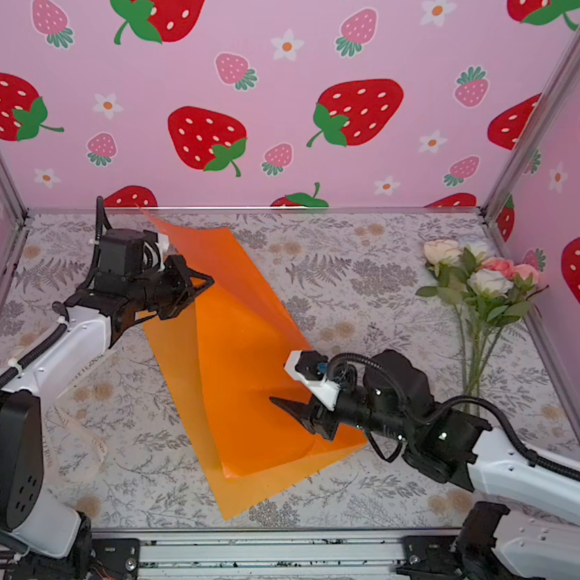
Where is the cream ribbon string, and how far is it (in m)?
(104, 447), 0.861 m
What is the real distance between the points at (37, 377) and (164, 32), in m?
0.707
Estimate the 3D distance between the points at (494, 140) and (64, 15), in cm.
95.4
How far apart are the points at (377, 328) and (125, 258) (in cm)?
57.6
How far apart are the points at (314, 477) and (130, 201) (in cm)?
77.1
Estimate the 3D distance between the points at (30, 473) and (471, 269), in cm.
96.4
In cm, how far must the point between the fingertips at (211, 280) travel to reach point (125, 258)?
21.1
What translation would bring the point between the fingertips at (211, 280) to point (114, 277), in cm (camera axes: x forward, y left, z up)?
-17.1, 13.1, 1.2
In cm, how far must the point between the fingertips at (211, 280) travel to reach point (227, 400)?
23.1
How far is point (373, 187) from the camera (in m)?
1.237
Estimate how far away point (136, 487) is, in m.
0.832
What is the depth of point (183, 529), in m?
0.795
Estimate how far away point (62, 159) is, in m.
1.150
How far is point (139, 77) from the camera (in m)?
1.006
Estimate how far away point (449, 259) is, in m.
1.102
